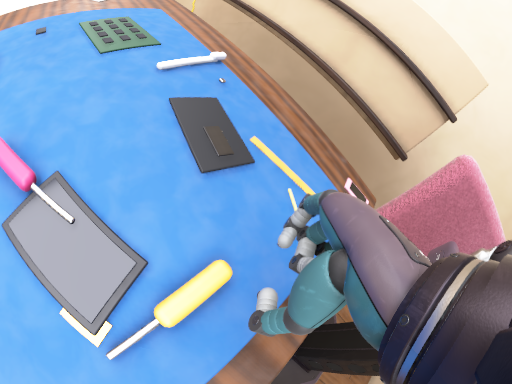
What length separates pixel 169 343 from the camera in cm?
16.6

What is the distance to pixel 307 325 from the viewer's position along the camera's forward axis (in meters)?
0.099

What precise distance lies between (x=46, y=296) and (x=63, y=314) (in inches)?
1.00

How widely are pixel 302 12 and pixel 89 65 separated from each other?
2.932 ft

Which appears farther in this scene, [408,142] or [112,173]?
[408,142]

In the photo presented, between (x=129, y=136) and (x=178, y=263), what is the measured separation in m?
0.184

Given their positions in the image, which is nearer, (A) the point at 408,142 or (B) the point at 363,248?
(B) the point at 363,248

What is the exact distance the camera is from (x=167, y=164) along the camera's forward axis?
0.882 ft

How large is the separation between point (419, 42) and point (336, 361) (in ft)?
3.745

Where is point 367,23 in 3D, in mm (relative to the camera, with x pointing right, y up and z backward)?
(426, 644, -571)

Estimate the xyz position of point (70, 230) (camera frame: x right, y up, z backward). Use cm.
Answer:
(-18.9, -3.9, -16.1)

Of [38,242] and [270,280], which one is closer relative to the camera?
[38,242]

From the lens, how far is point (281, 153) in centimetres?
40.4

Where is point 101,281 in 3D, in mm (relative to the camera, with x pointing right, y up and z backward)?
(-148, -86, -158)

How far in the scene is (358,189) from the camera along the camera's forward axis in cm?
49.8

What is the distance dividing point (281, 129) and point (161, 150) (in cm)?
26.6

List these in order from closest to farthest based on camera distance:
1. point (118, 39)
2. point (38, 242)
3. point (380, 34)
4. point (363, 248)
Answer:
point (363, 248) < point (38, 242) < point (118, 39) < point (380, 34)

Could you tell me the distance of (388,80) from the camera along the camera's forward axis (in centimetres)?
65.7

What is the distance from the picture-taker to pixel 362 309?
0.065 metres

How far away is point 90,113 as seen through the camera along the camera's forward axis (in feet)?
0.777

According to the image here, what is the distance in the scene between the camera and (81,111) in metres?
0.229

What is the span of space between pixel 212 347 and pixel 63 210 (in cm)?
21.2

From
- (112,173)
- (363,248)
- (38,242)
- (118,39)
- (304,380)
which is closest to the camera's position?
(363,248)
